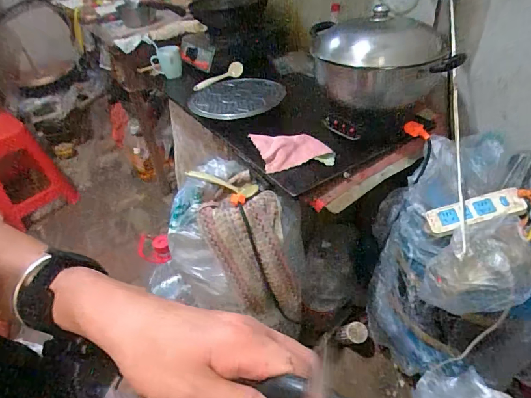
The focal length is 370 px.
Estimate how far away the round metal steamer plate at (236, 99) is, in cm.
117.1
